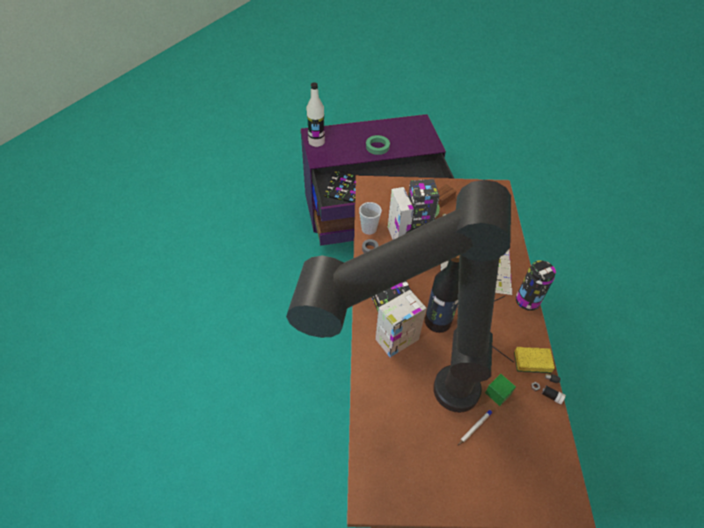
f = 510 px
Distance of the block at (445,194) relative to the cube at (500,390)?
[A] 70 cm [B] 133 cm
A
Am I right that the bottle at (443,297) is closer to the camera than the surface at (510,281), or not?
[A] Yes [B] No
A
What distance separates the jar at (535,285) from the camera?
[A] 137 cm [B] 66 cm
A
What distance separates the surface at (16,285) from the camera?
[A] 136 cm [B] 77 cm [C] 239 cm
C
